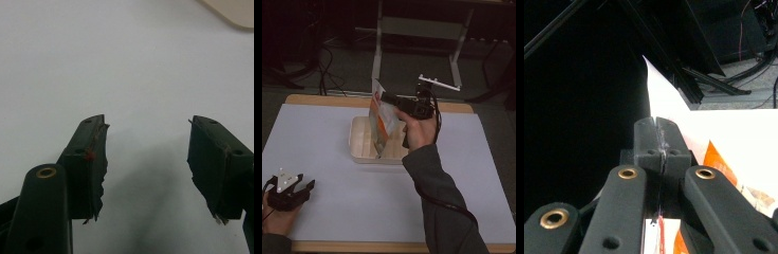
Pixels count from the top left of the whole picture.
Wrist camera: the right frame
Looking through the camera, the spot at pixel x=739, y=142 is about 44.2 centimeters away.
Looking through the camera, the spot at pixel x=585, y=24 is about 119.2 centimeters away.
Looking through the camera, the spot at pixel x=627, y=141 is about 142.7 centimeters away.
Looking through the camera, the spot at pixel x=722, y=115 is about 51.7 centimeters away.
